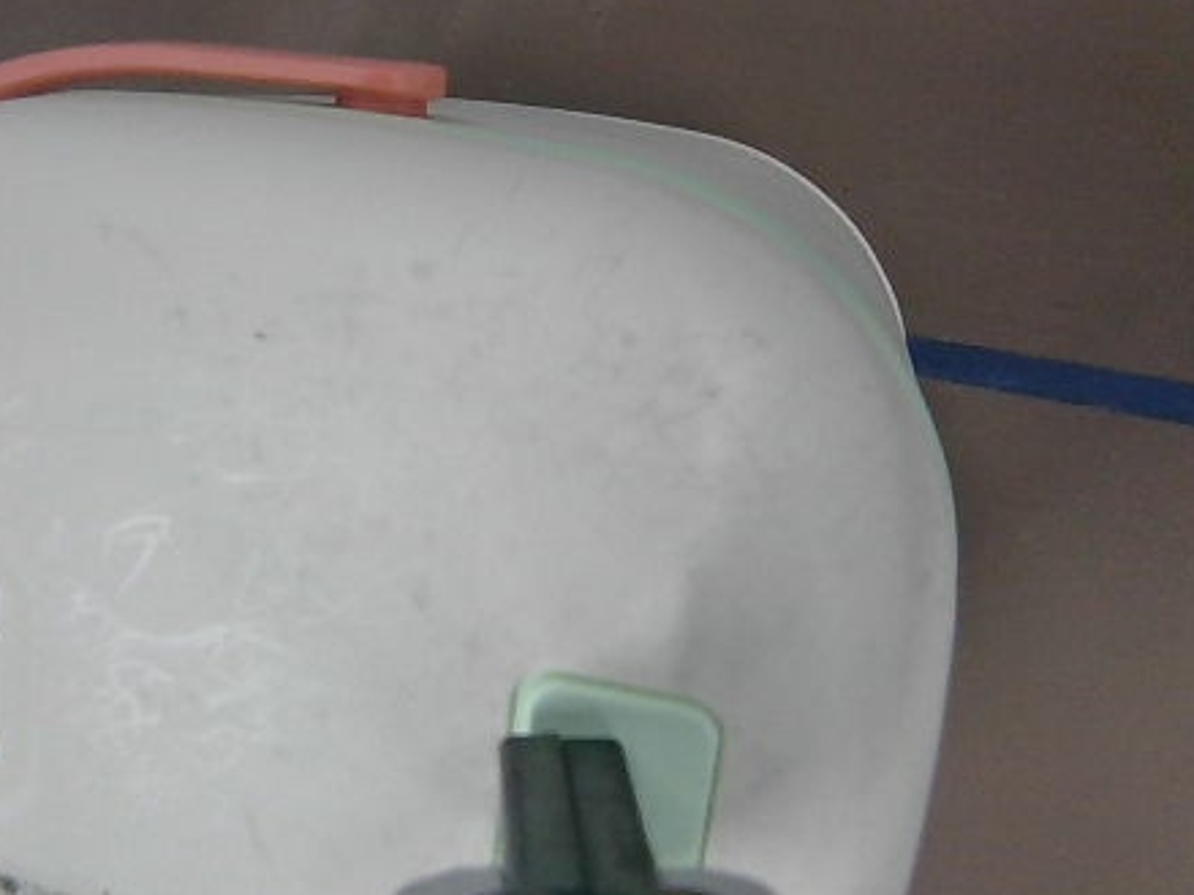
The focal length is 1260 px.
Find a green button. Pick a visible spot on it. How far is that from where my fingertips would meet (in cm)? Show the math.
Where the fingertips would meet: at (563, 823), depth ≈ 16.0 cm
Green button: at (673, 757), depth ≈ 15.1 cm
Forward = object depth - fingertip depth = 15.1 - 16.0 = -0.9 cm
Right of the fingertips ≈ 1.3 cm
Down from the fingertips ≈ -1.1 cm
Total distance = √(forward² + right² + down²) = √((-0.9)² + 1.3² + (-1.1)²) = 1.9 cm
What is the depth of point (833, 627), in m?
0.148
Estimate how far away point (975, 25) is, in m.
0.290
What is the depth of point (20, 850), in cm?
18.4
